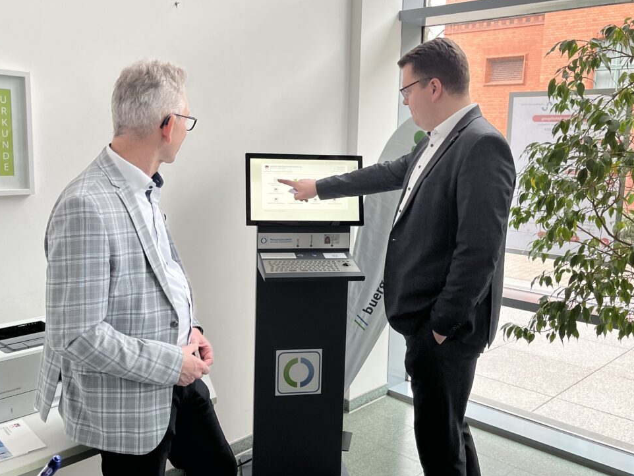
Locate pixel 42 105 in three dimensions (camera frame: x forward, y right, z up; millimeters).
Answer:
(2014, -961, 463)

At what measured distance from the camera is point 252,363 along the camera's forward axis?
9.85 feet

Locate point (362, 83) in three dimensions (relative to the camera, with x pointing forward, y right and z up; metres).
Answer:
(3.22, 0.26, 0.87)

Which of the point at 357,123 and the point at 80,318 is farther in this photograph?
the point at 357,123

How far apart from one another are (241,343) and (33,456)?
4.47ft

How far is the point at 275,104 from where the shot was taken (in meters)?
2.87

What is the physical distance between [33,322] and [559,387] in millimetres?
2812

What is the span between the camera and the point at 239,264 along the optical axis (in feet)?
9.30

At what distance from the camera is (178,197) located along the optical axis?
251 cm

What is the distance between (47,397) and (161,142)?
766 millimetres

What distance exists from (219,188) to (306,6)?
1068mm

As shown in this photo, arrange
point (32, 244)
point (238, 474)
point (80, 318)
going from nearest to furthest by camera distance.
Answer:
point (80, 318)
point (32, 244)
point (238, 474)

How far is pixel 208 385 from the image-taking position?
2.07m

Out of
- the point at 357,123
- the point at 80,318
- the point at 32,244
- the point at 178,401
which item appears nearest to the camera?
the point at 80,318

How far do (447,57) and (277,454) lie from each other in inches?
69.5

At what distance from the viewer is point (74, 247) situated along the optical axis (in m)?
1.40

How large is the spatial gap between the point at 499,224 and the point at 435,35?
2.03 meters

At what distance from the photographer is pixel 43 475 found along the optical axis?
1069 mm

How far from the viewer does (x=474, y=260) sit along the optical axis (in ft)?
5.91

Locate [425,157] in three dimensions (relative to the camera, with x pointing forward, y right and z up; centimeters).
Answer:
(214, 40, 30)

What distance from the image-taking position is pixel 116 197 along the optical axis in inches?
59.6

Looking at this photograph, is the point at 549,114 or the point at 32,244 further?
the point at 549,114

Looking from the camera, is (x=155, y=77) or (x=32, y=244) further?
(x=32, y=244)
